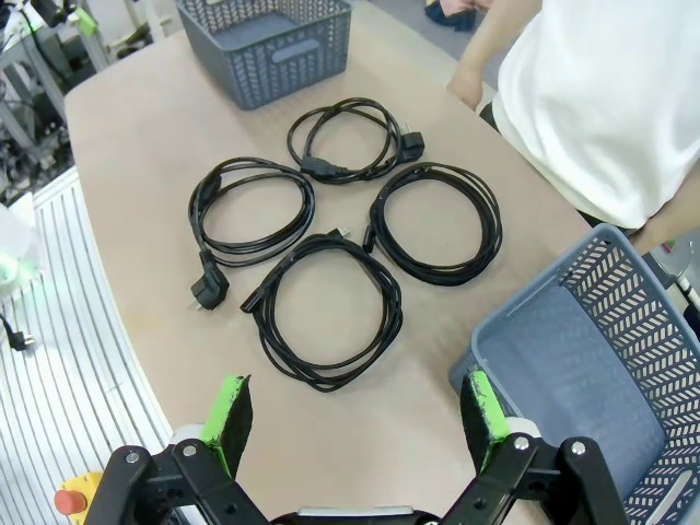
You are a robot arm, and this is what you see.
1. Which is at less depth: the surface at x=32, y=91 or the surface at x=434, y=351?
The surface at x=434, y=351
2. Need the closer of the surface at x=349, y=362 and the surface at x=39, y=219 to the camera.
The surface at x=349, y=362
